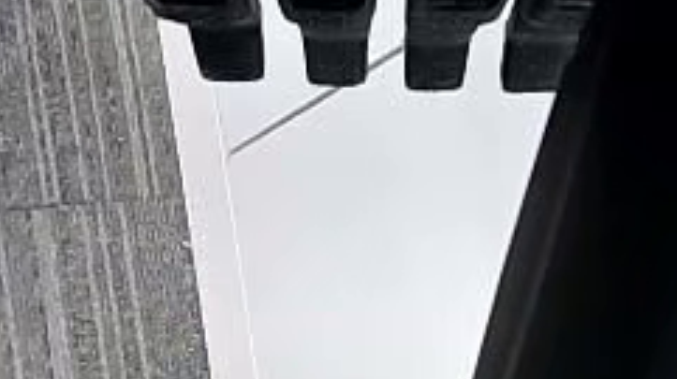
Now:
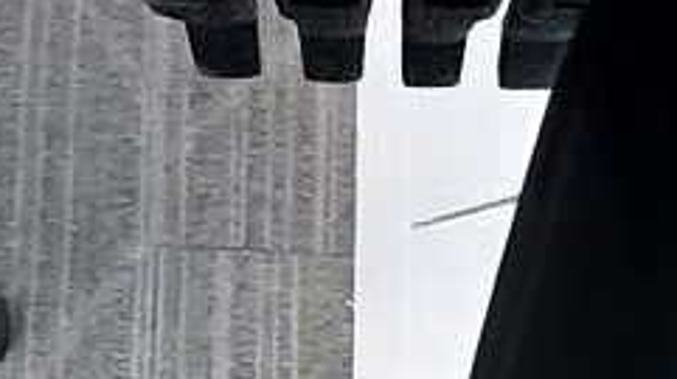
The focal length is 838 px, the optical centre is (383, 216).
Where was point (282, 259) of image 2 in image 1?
[106, 209]
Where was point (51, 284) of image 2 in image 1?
out of view
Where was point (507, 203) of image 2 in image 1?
[303, 110]
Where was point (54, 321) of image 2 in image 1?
out of view
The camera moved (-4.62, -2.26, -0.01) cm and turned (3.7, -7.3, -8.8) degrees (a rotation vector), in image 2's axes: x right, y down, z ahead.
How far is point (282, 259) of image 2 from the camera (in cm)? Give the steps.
In image 1: (106, 209)
Lens distortion: small
Corrected for the turn = (106, 209) rotated by (-3.7, 7.3, 8.8) degrees = (220, 229)
Shift in x = 220 - 282 = -62 px
Pixels from centre = 220 - 383 = -163 px
Depth = (focal length * move right - pixels from centre * move ahead) / shift = (838 * (-4.62) - (-163) * (-0.01)) / (-62) = (-3871.56 - 1.63) / (-62) = -3873.19 / (-62) = 62.5 cm
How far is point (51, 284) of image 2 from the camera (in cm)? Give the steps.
In image 1: out of view, so can't triangulate
Depth: about 55.6 cm
